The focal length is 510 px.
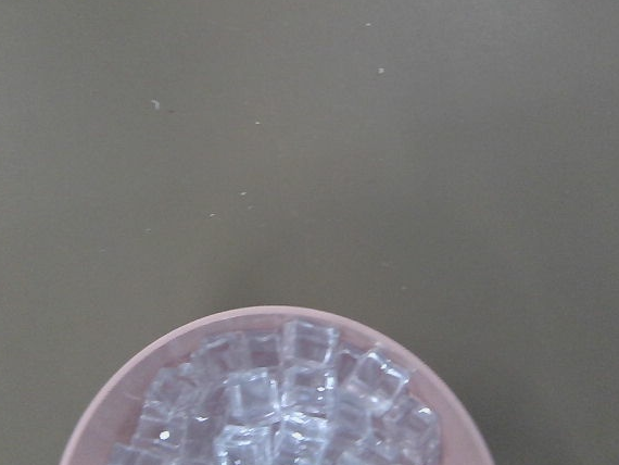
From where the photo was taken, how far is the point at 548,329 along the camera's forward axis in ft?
1.082

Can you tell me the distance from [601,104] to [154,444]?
35.4 cm

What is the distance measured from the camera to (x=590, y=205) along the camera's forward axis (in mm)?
341

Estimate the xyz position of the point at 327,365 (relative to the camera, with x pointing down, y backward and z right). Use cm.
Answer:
(6.6, -25.0, 0.9)

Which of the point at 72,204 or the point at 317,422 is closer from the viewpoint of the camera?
the point at 317,422

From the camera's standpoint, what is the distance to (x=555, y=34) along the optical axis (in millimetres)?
355

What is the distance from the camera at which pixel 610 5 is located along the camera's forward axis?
35.9 centimetres

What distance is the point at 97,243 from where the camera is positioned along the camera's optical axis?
330 millimetres

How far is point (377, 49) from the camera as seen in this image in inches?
13.82

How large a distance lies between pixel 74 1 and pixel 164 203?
160 millimetres

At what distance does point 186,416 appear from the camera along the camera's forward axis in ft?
0.853

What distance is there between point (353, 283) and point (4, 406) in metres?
0.236

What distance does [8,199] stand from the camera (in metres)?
0.332

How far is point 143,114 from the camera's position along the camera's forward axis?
0.342 metres

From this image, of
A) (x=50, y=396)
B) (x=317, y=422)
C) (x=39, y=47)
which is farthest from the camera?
(x=39, y=47)

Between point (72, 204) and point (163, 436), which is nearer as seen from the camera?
point (163, 436)

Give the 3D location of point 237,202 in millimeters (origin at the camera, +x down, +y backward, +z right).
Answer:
(-20, -336, -48)

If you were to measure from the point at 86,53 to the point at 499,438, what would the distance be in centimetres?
37.4

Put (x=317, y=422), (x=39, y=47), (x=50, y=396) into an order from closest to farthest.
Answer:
(x=317, y=422) < (x=50, y=396) < (x=39, y=47)

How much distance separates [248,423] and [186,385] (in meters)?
0.037

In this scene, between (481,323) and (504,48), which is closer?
(481,323)

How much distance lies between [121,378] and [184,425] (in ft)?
0.164

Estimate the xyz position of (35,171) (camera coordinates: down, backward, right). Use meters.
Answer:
(-0.041, -0.335, -0.184)
